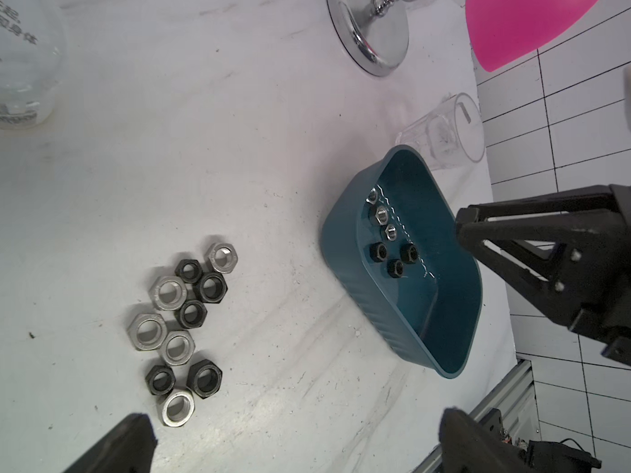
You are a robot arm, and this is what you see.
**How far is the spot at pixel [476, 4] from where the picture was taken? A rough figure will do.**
327 mm

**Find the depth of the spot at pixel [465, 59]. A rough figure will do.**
657 mm

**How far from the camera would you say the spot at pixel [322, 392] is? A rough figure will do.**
314 mm

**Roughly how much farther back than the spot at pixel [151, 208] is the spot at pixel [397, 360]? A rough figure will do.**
179 mm

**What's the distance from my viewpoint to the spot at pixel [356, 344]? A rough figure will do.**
355 mm

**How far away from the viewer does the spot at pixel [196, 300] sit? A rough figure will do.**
227 mm

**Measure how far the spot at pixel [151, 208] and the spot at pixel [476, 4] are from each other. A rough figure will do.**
356 mm

